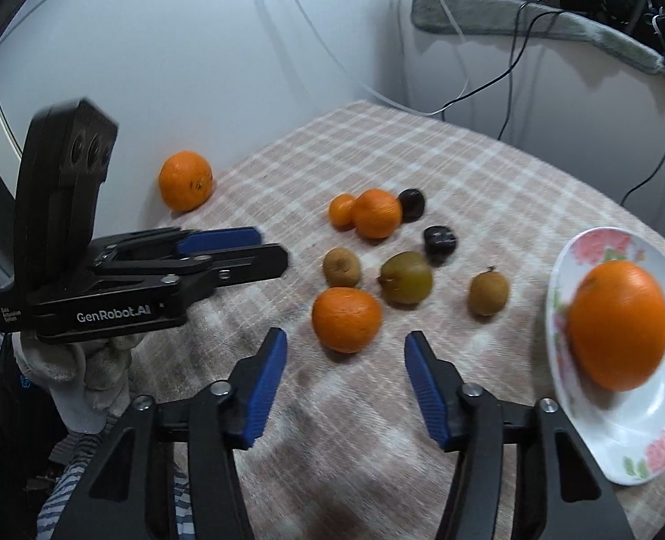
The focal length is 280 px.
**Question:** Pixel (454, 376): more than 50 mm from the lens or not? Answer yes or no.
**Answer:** yes

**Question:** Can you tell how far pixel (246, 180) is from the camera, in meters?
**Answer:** 0.312 m

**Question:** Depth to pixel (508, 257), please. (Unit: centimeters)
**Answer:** 17.1 cm

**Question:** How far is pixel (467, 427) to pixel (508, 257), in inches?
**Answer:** 6.0 in

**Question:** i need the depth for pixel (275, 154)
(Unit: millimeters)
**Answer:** 337 mm

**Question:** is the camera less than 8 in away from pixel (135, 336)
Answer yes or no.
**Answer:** yes

